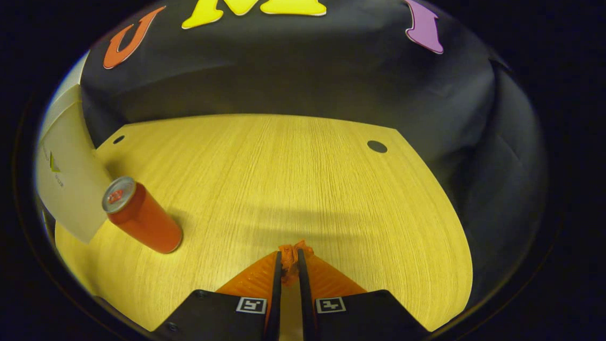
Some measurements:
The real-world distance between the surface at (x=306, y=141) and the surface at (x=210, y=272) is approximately 33 cm.
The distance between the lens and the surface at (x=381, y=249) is 20 cm.
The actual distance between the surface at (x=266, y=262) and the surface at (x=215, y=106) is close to 47 cm.
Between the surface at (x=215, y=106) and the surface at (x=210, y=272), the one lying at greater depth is the surface at (x=215, y=106).
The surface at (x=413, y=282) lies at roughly 15 cm from the camera.
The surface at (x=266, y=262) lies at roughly 11 cm from the camera.
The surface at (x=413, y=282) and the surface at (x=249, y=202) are 28 cm apart.
